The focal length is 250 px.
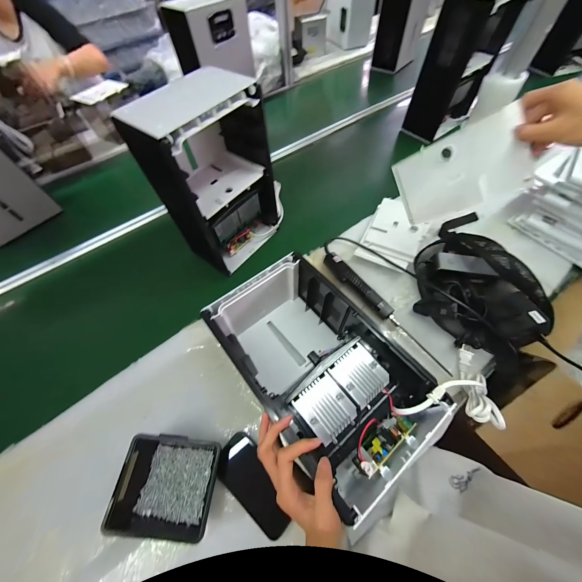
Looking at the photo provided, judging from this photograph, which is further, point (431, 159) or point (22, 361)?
point (22, 361)

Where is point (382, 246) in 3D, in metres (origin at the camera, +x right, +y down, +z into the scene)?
(0.227, -0.110, 0.614)

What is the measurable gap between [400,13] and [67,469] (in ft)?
6.221

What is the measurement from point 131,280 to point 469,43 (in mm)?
1494

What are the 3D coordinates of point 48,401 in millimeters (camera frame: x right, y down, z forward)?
(-1023, 466, 1043)

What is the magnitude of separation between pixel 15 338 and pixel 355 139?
142.4cm

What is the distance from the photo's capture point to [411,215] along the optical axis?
509 mm

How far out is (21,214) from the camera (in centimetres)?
76.6

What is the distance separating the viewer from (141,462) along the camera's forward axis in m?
0.391

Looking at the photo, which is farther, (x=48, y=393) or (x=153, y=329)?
(x=153, y=329)

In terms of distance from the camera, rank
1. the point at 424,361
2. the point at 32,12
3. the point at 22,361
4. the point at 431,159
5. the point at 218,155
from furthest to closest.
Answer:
the point at 32,12 > the point at 22,361 > the point at 218,155 > the point at 424,361 > the point at 431,159

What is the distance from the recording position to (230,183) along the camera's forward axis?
0.542m

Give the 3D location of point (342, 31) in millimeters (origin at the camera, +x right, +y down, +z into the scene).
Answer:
(288, -1441, 1370)

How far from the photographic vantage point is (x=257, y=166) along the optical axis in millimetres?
551

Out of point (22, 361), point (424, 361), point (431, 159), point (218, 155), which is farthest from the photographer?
point (22, 361)

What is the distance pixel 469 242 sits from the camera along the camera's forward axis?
0.568 m

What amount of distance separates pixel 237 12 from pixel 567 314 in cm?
128.4

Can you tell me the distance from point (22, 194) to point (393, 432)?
3.770 feet

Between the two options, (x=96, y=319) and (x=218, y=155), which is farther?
(x=96, y=319)

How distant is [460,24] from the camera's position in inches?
26.58

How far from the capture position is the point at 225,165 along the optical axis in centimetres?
56.6

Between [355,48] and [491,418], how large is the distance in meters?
1.858

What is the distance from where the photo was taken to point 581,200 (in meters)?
0.555
